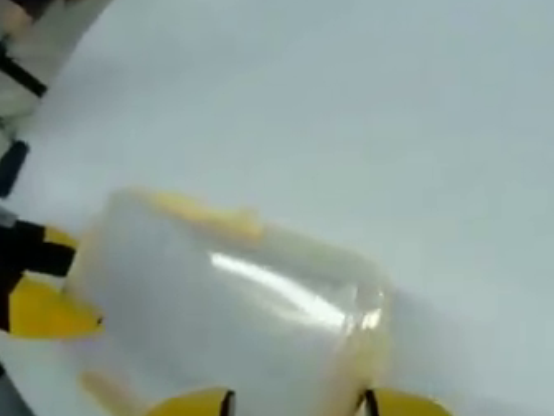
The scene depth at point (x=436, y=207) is 19 cm.
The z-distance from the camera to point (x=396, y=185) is 21 cm.
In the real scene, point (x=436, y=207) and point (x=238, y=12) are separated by 32 cm, point to point.
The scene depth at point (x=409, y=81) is 23 cm.
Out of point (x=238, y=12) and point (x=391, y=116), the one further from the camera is point (x=238, y=12).
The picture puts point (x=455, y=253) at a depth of 18 cm.
